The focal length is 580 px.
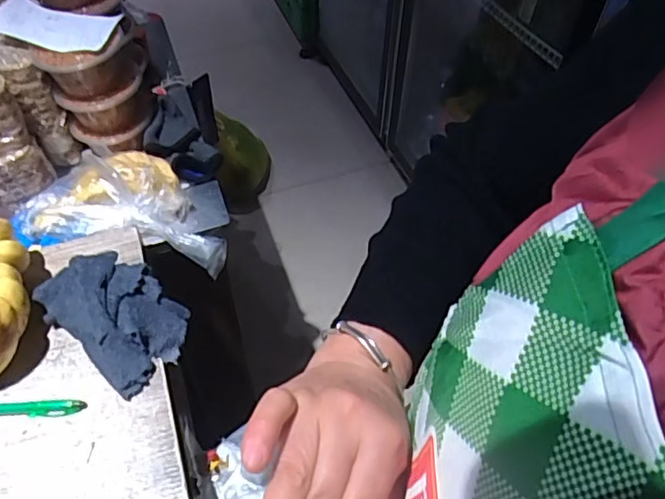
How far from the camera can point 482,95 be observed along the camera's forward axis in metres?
1.496

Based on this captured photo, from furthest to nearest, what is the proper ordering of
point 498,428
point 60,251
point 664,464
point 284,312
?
point 284,312 > point 60,251 > point 498,428 > point 664,464

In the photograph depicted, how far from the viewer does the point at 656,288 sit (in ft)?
0.661

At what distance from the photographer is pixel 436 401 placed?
0.279 metres

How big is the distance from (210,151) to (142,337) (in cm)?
32.1

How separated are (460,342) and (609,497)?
0.090 m

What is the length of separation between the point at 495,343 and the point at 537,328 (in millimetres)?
22

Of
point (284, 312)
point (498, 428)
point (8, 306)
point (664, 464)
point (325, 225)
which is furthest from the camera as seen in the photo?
point (325, 225)

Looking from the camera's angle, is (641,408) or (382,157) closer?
(641,408)

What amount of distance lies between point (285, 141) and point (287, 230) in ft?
1.329

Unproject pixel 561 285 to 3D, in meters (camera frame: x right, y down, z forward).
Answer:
(0.085, 0.013, 0.226)

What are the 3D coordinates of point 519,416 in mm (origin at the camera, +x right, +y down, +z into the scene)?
(68, 61, 223)

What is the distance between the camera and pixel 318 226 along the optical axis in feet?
6.145

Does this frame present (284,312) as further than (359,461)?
Yes

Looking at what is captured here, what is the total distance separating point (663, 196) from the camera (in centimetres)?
20.5

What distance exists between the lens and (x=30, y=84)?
2.349 feet

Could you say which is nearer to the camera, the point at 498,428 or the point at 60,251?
the point at 498,428

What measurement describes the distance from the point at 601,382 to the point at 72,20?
79.0cm

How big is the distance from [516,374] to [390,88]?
5.287 feet

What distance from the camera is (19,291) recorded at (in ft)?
1.818

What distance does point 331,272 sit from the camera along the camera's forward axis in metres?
1.774

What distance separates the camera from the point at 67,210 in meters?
0.717

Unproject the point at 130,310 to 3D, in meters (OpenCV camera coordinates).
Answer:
(-0.201, 0.061, 0.572)
